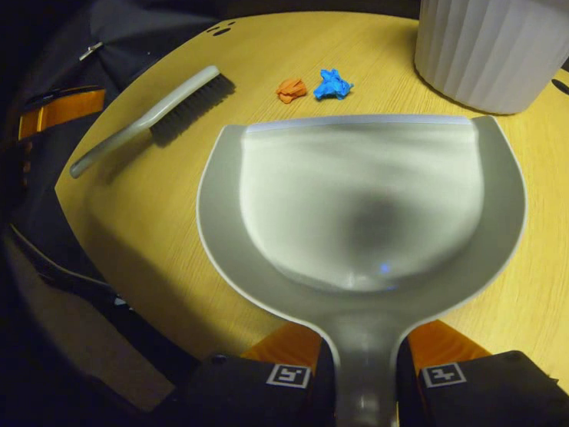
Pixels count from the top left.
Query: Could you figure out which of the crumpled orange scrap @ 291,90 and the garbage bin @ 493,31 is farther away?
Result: The crumpled orange scrap
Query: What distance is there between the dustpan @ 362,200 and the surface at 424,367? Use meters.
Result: 0.132m
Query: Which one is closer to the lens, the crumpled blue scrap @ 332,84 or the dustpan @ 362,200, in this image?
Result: The dustpan
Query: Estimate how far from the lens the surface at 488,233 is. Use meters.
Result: 0.115m
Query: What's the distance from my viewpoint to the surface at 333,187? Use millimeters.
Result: 178mm
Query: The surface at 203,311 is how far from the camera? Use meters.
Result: 0.209m
